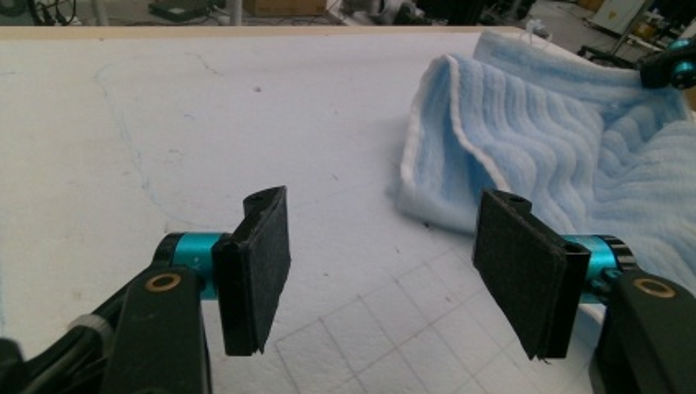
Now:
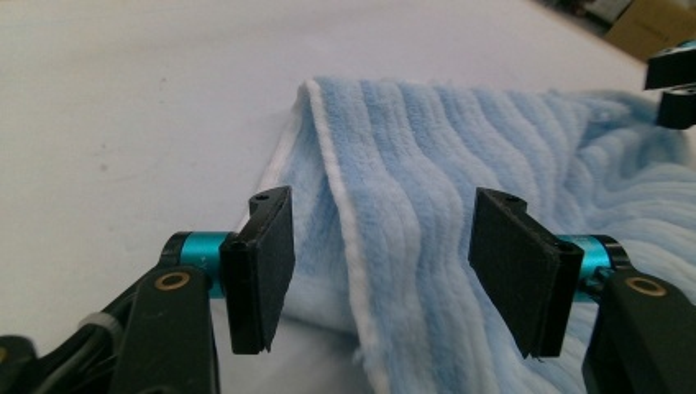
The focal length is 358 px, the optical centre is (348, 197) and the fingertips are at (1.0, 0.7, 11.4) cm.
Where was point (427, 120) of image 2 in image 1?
[515, 107]
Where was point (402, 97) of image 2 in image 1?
[505, 85]
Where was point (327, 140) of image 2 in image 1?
[456, 107]
